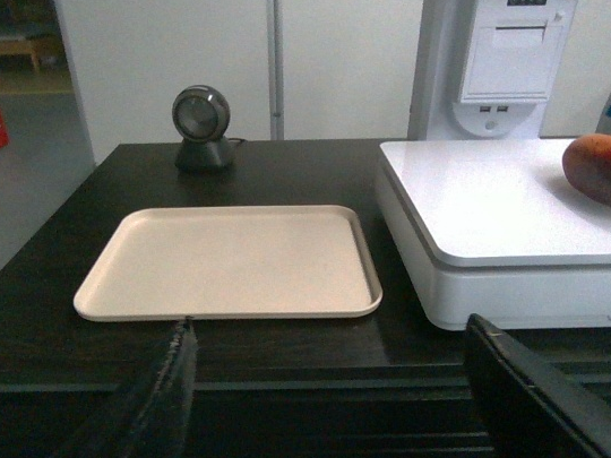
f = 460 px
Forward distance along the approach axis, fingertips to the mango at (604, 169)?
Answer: about 11.9in
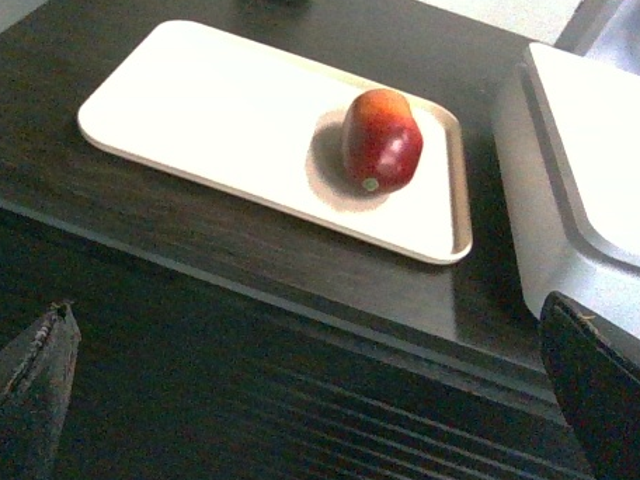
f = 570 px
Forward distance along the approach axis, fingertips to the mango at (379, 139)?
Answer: about 11.7in
